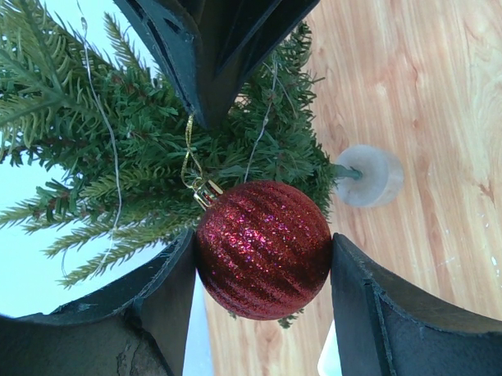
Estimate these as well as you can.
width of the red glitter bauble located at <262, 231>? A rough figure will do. ~5 centimetres
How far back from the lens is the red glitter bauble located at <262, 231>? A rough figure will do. ~13 centimetres
